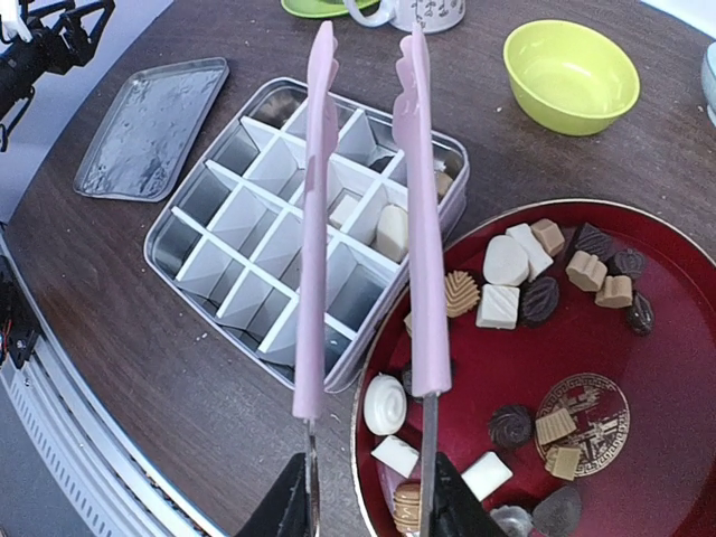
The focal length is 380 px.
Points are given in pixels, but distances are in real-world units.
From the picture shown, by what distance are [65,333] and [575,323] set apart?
1.580ft

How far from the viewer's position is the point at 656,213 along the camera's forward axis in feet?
0.781

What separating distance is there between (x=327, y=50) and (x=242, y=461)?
26.9 cm

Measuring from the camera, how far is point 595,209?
0.749 feet

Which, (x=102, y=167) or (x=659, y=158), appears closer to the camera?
(x=659, y=158)

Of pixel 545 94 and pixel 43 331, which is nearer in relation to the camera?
pixel 545 94

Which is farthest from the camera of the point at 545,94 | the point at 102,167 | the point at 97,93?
the point at 97,93

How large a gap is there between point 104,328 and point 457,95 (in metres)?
0.399

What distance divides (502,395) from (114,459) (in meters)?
0.337

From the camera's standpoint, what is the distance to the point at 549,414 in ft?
0.663

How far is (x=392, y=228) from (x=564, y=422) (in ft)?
0.547

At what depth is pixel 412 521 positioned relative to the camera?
19.7cm

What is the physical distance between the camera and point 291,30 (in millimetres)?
382

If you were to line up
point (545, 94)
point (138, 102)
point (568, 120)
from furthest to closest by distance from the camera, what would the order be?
point (138, 102) > point (545, 94) > point (568, 120)

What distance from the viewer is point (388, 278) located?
0.230m

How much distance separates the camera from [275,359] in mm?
231

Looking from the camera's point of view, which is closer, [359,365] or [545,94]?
[359,365]

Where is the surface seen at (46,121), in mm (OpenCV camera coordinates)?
(-503, -229, 424)

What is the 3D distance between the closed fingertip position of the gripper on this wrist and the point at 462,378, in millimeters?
156

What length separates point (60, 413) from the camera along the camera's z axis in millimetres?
294

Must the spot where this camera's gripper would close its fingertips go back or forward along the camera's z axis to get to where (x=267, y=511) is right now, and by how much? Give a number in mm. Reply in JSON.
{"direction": "back", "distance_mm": 29}

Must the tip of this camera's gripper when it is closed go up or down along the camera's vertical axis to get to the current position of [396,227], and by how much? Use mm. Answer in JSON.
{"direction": "up", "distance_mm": 79}

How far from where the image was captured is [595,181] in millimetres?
257

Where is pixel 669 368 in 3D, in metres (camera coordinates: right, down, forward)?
(0.217, 0.073, 0.202)

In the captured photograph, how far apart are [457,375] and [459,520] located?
0.596 feet

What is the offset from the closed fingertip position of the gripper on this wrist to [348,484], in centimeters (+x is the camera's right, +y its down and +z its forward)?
(-1.2, 9.5, 13.8)

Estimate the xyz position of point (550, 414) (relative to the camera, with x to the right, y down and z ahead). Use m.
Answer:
(0.115, 0.091, 0.201)
